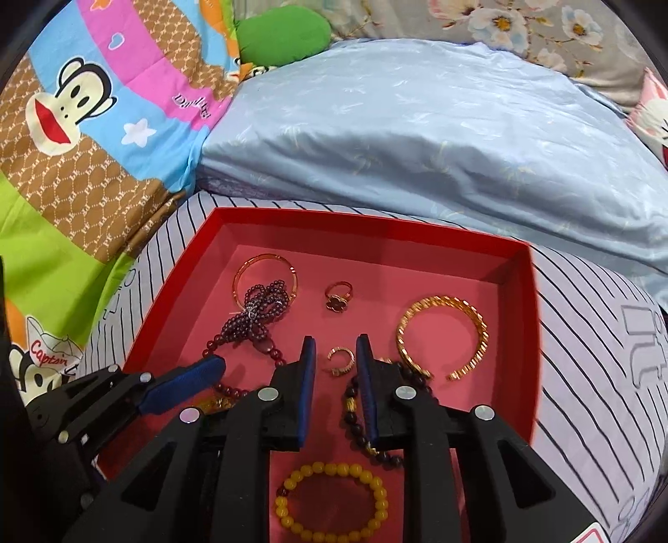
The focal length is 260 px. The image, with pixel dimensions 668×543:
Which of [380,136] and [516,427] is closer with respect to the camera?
[516,427]

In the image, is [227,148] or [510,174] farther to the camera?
[227,148]

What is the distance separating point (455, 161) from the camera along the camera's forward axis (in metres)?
0.227

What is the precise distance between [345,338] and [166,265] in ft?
0.721

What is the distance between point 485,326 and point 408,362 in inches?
2.20

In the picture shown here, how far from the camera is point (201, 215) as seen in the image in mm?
279

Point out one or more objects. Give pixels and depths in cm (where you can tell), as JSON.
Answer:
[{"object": "red tray", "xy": [518, 317], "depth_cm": 12.4}, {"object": "thin gold bangle", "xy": [267, 267]}, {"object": "striped cushion", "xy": [592, 376]}, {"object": "purple bead necklace", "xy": [259, 313]}, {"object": "black bead bracelet", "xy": [355, 422]}, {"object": "gold cuff bracelet", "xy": [442, 334]}]

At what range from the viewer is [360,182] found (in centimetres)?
29.7

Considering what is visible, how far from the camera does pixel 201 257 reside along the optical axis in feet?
0.635

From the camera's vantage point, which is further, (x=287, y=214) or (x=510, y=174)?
(x=510, y=174)

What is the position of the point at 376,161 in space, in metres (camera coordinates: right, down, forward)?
(0.046, -0.135, 0.267)

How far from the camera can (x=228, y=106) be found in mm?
402

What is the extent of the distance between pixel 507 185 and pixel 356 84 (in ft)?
1.021

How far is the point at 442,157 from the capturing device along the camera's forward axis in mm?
231

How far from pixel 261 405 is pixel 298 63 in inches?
34.69

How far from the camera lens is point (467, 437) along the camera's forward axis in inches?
2.41

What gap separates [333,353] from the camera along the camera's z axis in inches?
6.46

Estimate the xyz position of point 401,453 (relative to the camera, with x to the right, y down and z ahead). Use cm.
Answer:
(3.7, 9.7, 11.9)
